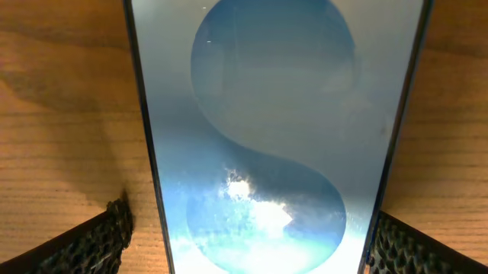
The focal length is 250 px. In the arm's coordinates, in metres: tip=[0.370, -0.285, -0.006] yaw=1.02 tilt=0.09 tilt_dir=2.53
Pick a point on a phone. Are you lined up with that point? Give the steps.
Phone: at (275, 77)
Going straight down, the gripper lands at: (243, 224)
Offset right in the picture ≈ 0.009 m
Offset up in the picture ≈ 0.057 m
Picture right, in the arm's axes = (cos(yaw), sin(yaw)) = (cos(1.02), sin(1.02)) = (0.523, 0.852)
Picture up, in the arm's axes = (-sin(yaw), cos(yaw)) = (-0.852, 0.523)
Move = offset right × picture right + offset up × picture up = 0.009 × (0.523, 0.852) + 0.057 × (-0.852, 0.523) = (-0.044, 0.037) m
Goal = tip + move = (0.370, -0.285) + (-0.044, 0.037) = (0.326, -0.248) m
Length of the move = √((-0.044)² + 0.037²) = 0.057 m
Lined up (within 0.02 m)? 0.057 ≥ 0.02, so no
